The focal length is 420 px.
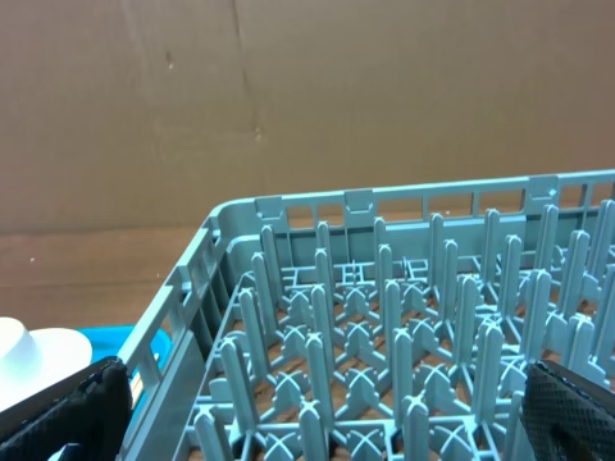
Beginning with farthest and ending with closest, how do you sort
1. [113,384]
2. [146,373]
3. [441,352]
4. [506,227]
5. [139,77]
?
[139,77], [506,227], [441,352], [146,373], [113,384]

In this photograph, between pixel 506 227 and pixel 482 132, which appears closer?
pixel 506 227

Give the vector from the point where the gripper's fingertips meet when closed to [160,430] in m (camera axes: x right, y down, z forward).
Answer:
(-0.094, 0.089, 0.163)

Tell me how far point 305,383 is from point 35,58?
1.907 feet

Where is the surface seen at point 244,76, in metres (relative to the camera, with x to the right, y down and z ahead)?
(-0.085, -0.209, 0.565)

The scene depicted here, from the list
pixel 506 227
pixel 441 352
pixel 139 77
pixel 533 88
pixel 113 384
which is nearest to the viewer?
pixel 113 384

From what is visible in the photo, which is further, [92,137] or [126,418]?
[92,137]

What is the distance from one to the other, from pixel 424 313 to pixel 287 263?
0.518ft

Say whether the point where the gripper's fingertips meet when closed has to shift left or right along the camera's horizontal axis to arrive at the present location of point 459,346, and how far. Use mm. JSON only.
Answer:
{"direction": "right", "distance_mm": 113}

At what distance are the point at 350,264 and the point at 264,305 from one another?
118 millimetres

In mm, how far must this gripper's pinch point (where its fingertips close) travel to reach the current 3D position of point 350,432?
189

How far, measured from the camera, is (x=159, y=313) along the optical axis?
0.923 ft

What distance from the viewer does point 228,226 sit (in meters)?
0.441

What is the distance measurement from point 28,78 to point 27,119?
6.1 cm

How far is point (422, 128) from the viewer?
0.571m

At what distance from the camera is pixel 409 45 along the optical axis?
1.729ft

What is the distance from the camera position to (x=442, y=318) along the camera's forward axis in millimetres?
376

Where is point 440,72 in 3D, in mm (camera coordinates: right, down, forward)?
(175, -208, 537)

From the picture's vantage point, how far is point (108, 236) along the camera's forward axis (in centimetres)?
66.9

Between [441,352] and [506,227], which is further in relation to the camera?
[506,227]

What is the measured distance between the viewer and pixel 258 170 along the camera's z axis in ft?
2.037

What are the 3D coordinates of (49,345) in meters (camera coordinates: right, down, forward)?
(-0.197, 0.088, 0.325)

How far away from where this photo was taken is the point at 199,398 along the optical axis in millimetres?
313

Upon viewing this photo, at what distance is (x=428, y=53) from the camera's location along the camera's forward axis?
0.528 metres

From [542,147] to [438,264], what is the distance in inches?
11.24

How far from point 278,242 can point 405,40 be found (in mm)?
308

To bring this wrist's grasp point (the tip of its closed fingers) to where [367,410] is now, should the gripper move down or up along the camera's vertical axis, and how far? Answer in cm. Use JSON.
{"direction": "down", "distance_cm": 9.5}
